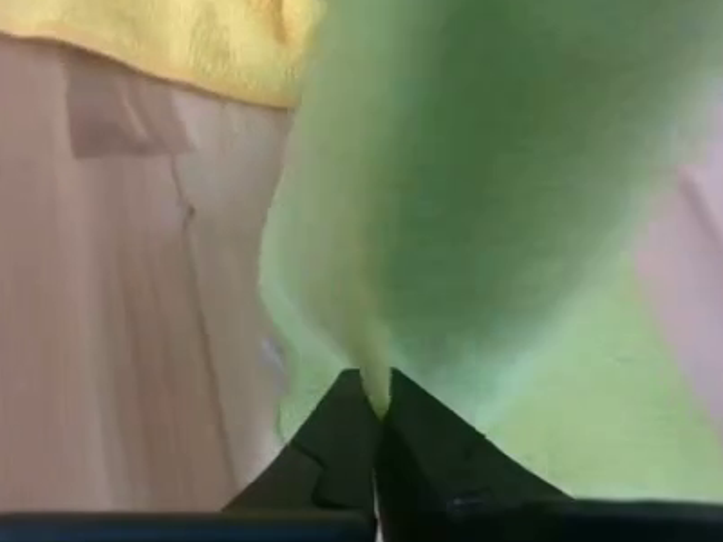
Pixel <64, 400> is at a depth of 0.154 m.
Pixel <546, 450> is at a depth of 0.197 m.
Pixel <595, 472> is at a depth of 0.200 m.
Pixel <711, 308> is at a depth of 0.251 m.
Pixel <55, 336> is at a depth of 0.161 m.
